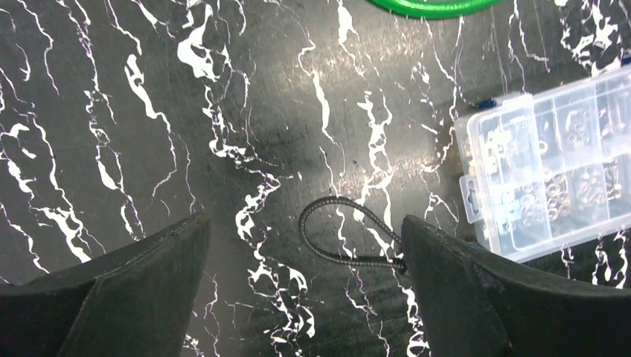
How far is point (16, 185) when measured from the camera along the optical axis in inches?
10.79

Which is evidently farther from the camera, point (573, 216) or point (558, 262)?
point (558, 262)

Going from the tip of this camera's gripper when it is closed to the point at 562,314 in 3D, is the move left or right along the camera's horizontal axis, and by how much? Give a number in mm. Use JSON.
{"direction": "right", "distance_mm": 46}

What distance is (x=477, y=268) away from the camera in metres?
0.084

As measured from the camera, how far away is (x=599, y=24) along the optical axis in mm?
281

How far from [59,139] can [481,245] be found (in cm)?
38.6

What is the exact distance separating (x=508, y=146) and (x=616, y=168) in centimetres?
10.0

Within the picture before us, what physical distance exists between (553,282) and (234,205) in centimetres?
25.1

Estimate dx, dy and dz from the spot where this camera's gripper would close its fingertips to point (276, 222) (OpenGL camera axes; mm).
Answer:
(-28, -20, -148)

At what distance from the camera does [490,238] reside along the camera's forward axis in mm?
279

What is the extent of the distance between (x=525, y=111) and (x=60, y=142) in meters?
0.387

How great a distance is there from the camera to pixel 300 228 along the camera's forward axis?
11.71 inches

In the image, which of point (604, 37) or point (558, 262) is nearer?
point (604, 37)

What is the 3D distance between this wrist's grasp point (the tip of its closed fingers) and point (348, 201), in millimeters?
147

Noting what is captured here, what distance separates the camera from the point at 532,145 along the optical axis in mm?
269

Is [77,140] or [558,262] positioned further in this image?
[558,262]

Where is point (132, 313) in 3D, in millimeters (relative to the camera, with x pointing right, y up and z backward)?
(-47, -35, -85)

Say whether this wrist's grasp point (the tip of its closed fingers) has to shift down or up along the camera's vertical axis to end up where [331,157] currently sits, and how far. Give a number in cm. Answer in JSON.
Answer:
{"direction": "up", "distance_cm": 3.9}

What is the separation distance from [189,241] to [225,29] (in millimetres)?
201

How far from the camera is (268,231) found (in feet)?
0.980

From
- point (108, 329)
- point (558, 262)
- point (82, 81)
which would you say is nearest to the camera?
point (108, 329)

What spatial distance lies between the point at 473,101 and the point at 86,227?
36.5cm

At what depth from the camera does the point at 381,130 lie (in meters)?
0.286

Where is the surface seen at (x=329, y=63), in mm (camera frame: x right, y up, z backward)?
(17, 100, -272)

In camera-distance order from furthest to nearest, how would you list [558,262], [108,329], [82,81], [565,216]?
[558,262] > [565,216] > [82,81] > [108,329]

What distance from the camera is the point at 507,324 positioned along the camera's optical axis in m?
0.071

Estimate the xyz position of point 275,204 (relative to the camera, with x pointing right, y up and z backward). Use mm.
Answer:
(-31, -21, -294)
